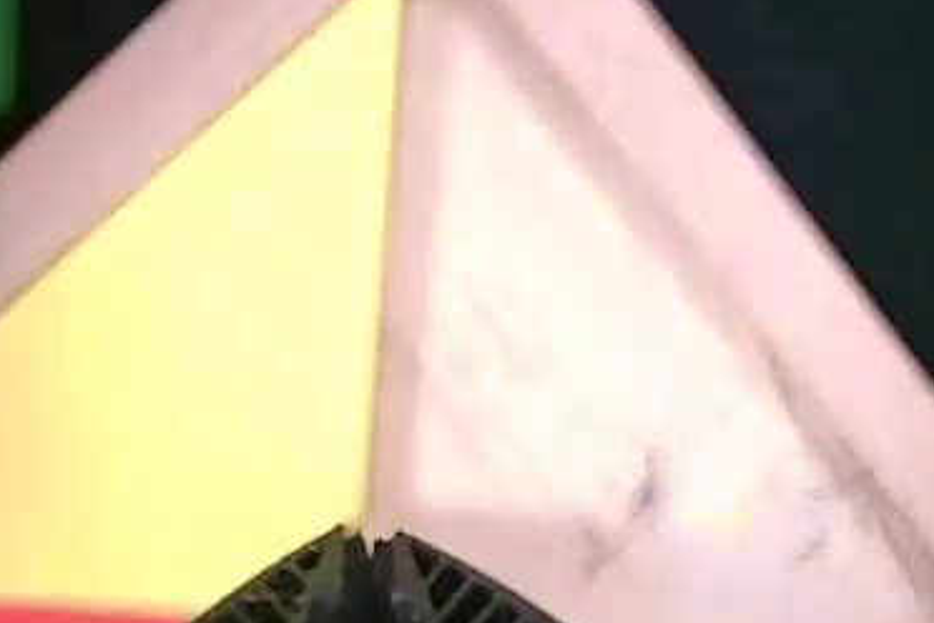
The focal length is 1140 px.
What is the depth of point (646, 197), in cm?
11.5
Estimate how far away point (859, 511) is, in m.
0.126
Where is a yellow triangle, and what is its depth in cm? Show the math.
Position in the image: (156, 420)
Endpoints: (59, 261), (305, 536)
Apparent span = √((305 − 59)² + (536 − 261)²) = 369 px
True span ≈ 3.8 cm
Depth = focal length × true span / apparent span = 1140 × 3.8 / 369 = 11.7 cm
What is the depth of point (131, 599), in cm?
12.4
